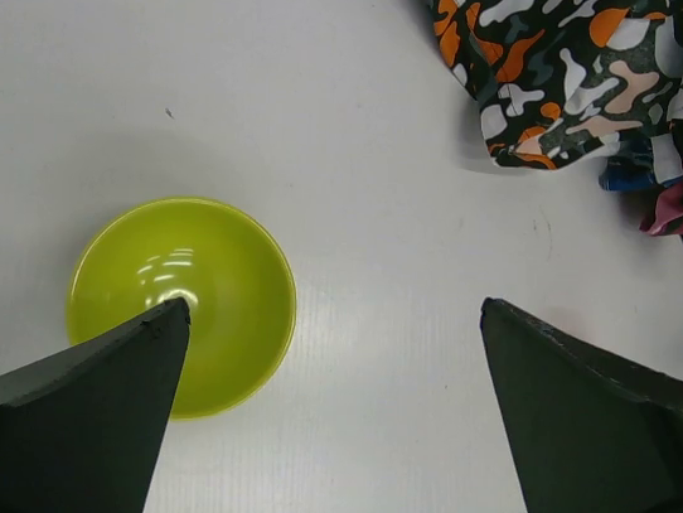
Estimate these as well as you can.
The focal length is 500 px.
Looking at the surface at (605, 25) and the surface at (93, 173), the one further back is the surface at (605, 25).
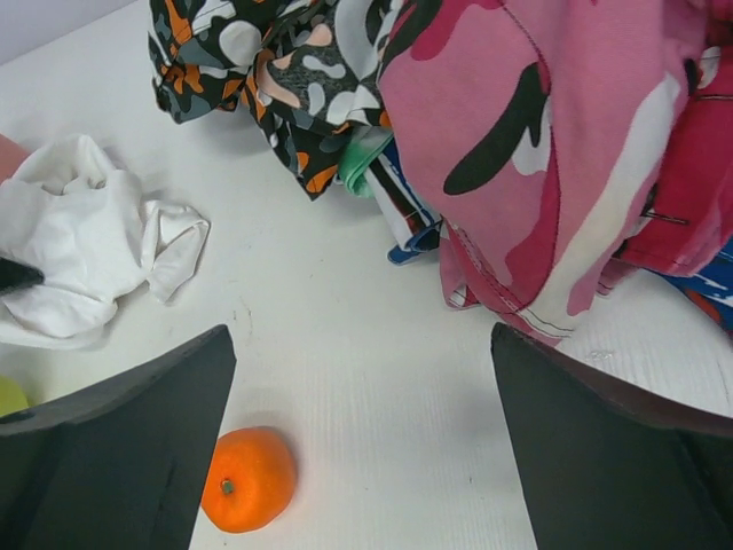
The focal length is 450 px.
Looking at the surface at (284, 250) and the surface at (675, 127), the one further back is the surface at (284, 250).
